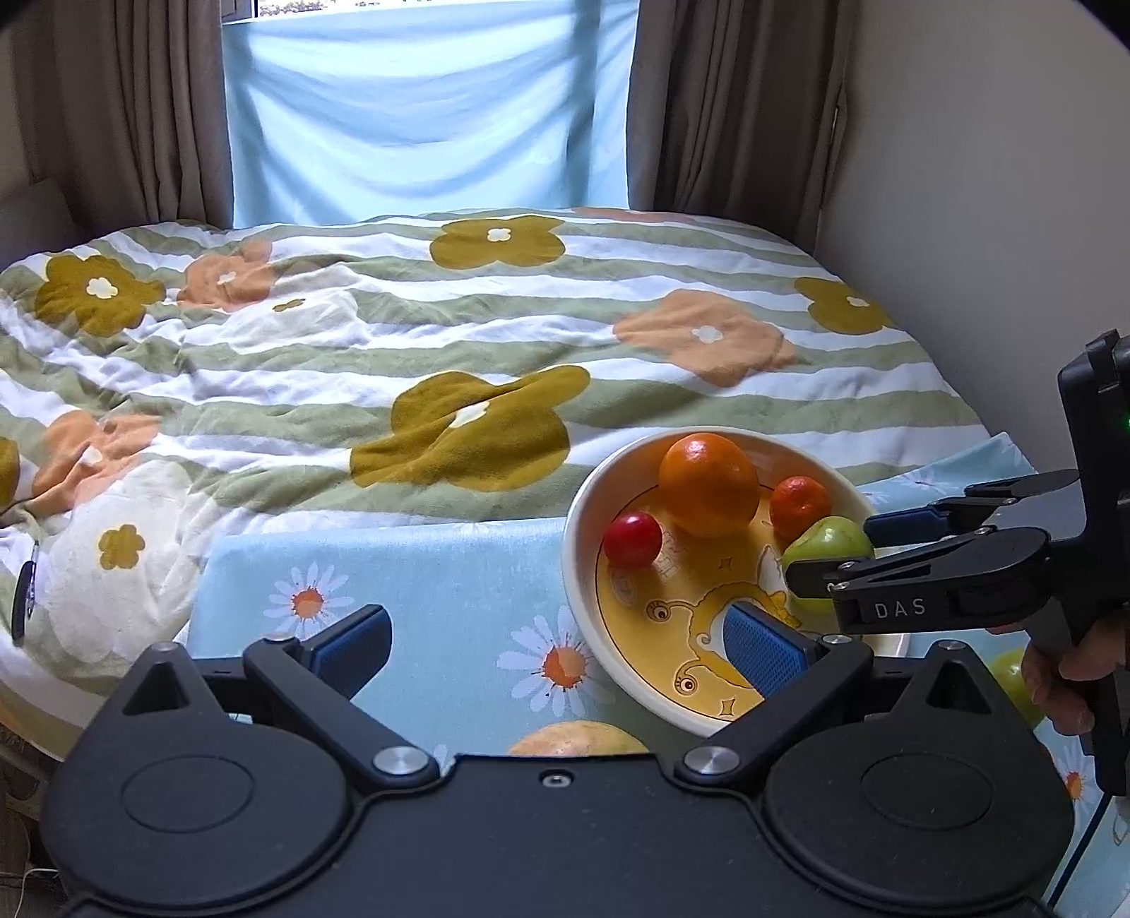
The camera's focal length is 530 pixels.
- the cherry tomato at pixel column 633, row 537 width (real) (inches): 1.2
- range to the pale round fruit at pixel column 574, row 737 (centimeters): 17.7
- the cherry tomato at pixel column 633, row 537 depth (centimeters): 27.0
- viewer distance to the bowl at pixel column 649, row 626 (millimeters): 264
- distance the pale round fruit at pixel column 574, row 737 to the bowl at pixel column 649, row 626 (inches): 3.9
